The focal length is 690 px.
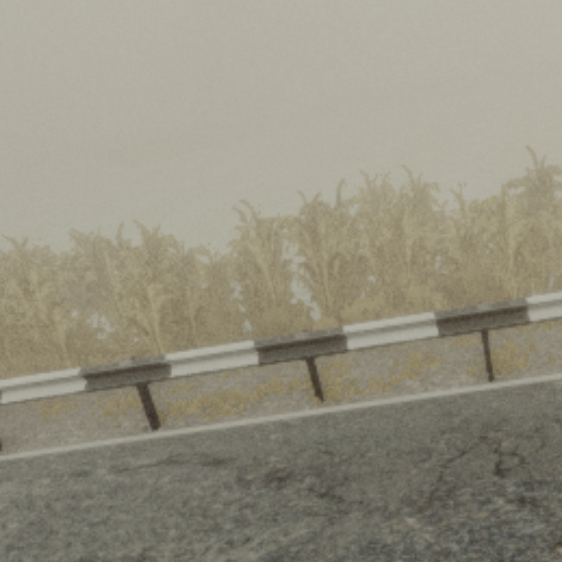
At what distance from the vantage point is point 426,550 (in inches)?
189

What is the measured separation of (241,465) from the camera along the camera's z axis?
6.85 metres

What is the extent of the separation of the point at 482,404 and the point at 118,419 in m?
4.80

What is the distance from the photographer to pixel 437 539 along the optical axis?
487 cm

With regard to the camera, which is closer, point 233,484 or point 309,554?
point 309,554

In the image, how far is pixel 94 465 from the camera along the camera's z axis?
776 centimetres

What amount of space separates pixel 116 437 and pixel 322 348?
2.81m

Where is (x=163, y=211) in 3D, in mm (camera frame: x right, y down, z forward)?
(-4868, -2943, 32835)

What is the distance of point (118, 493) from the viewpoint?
22.8 feet

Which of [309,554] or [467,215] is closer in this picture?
[309,554]

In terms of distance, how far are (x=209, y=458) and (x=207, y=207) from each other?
2459cm

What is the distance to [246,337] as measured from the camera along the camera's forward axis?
36.6 feet

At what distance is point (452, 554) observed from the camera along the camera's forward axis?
466 centimetres

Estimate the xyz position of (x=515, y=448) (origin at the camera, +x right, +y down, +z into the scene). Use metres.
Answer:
(2.07, 1.49, 5.78)

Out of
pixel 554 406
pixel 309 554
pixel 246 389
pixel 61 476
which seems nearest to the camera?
pixel 309 554

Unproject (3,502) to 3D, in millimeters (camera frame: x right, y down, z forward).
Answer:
(-2659, 2225, 7424)

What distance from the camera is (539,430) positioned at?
5.96 metres

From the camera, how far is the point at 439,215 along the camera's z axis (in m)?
11.8

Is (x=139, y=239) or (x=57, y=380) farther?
(x=139, y=239)

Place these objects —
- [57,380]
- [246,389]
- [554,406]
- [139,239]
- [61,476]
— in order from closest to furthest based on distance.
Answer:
[554,406] < [61,476] < [57,380] < [246,389] < [139,239]

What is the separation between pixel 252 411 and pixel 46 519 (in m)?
2.52
